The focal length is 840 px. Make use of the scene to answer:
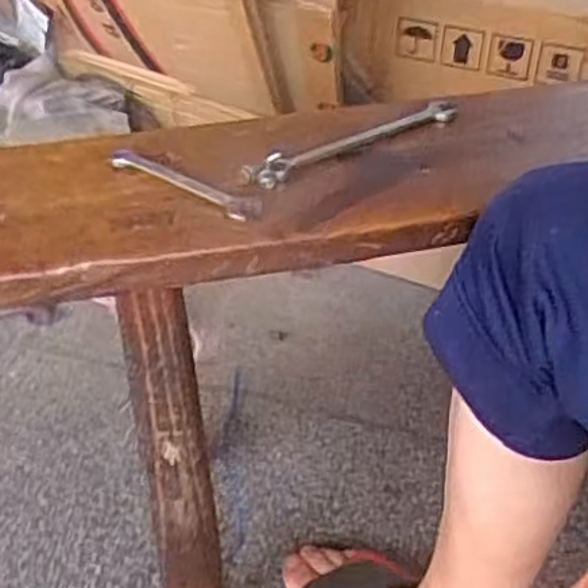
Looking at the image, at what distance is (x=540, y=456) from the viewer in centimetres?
51.0

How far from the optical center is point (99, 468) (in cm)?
87.5

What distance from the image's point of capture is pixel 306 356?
1011 mm

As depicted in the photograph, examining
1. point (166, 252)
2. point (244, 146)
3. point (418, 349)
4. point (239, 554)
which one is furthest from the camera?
point (418, 349)

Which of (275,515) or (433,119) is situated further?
(275,515)

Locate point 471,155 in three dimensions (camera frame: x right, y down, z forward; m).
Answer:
(0.122, -0.095, 0.581)

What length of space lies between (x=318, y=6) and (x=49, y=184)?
40.2 centimetres

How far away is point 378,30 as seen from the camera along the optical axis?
0.924 m

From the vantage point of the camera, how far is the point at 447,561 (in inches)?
23.46

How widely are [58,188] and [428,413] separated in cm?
54.6

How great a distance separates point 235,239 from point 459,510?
0.243 meters

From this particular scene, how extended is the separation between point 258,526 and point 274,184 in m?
0.409

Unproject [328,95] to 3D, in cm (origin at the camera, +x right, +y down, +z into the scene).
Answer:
(3.8, -22.1, 92.8)

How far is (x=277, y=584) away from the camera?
2.535 ft

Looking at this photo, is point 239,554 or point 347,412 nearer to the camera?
point 239,554

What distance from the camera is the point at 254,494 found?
2.803ft

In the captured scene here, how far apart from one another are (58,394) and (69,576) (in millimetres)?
236

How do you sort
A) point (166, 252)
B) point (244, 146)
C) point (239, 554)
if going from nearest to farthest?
point (166, 252) → point (244, 146) → point (239, 554)

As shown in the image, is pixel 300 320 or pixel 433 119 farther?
pixel 300 320

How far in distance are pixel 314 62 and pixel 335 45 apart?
0.095 ft

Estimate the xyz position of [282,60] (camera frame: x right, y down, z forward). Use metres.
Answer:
(-0.012, -0.247, 0.881)

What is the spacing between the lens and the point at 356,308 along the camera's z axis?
106.4cm

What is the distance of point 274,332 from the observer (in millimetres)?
1036
